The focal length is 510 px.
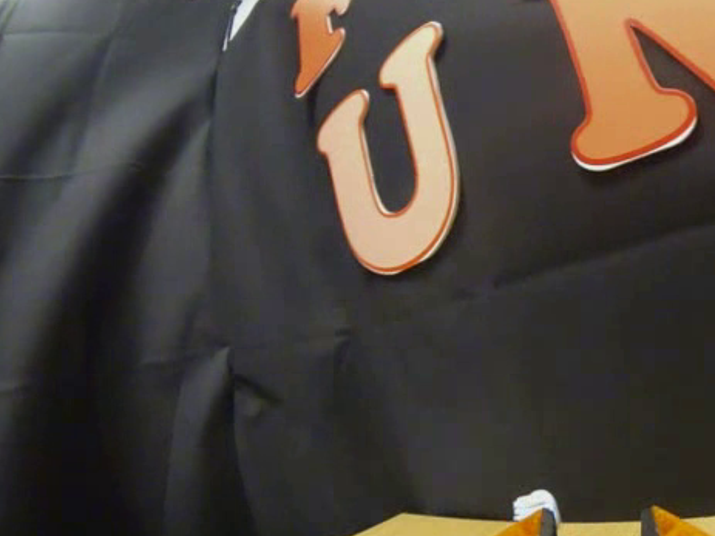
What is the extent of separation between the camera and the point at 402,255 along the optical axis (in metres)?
0.668

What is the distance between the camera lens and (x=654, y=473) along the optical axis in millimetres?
402

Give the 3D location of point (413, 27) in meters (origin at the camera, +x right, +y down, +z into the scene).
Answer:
(0.040, -0.383, 0.632)

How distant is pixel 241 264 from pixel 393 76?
524mm

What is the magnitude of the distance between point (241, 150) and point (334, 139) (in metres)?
0.337

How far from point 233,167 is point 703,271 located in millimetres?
944

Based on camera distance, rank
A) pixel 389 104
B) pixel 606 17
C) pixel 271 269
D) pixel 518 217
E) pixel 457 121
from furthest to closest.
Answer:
pixel 271 269 > pixel 389 104 > pixel 457 121 > pixel 518 217 > pixel 606 17

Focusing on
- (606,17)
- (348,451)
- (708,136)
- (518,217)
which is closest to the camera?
(708,136)

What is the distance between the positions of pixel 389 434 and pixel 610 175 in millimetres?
566

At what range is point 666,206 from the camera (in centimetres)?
36.5

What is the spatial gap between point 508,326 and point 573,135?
0.246 meters

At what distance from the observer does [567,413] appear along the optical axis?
0.478 meters

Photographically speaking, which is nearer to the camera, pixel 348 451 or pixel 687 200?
pixel 687 200

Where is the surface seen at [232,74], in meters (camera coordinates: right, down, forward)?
(-0.359, -0.512, 1.114)

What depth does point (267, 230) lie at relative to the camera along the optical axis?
38.26 inches

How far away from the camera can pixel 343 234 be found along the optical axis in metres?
0.789

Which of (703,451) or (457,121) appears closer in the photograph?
(703,451)

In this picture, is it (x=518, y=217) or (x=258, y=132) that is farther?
(x=258, y=132)

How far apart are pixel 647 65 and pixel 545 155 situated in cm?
14.8

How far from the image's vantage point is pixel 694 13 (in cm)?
31.1

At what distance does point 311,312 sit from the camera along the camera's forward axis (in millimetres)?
896

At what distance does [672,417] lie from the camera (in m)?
0.380

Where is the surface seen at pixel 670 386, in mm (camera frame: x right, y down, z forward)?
(284, 129, 379)
